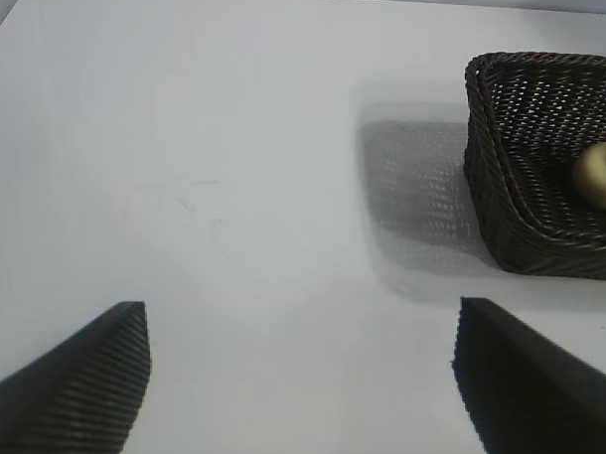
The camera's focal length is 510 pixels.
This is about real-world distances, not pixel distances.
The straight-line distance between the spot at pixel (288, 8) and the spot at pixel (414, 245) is 14.4 inches.
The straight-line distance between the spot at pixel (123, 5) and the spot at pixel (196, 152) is 10.1 inches.
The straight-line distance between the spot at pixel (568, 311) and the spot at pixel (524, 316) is 1.5 inches.
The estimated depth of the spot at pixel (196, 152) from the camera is 18.8 inches.
